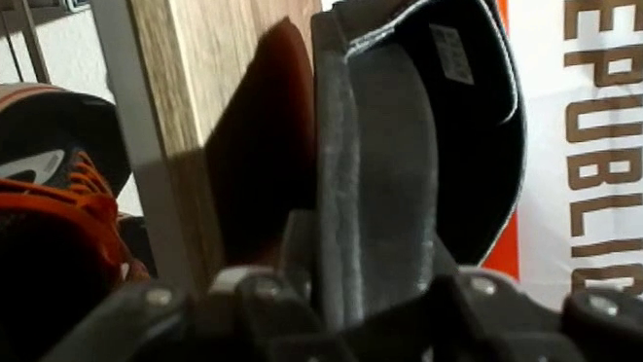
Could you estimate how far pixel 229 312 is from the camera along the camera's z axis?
0.122 meters

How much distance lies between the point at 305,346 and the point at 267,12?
0.224m

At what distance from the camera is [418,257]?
158 millimetres

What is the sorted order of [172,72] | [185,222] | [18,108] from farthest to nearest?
[18,108] → [185,222] → [172,72]

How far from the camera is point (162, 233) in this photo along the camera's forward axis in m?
0.220

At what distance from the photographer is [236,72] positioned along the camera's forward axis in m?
0.249

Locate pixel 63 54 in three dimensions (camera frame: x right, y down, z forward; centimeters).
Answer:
(-33.4, -16.4, 89.1)

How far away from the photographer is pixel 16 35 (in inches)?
31.08

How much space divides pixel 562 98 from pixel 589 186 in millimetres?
117

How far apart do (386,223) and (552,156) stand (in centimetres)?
76.0

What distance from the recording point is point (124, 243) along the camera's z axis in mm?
369

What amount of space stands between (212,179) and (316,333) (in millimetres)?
111

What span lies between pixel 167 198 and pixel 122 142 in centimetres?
30.3

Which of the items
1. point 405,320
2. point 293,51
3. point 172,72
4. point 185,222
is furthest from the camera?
point 293,51

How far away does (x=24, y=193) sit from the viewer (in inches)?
13.28

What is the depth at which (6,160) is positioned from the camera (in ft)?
1.265

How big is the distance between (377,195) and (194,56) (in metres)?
0.073

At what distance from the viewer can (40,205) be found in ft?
1.072

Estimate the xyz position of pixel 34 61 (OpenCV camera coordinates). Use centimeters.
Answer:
(-21.7, -9.1, 51.7)

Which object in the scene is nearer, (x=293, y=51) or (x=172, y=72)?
(x=172, y=72)

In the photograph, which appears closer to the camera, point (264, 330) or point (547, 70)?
point (264, 330)

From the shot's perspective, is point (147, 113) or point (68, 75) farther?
point (68, 75)

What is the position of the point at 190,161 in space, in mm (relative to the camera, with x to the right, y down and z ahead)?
(-39, -6, 208)
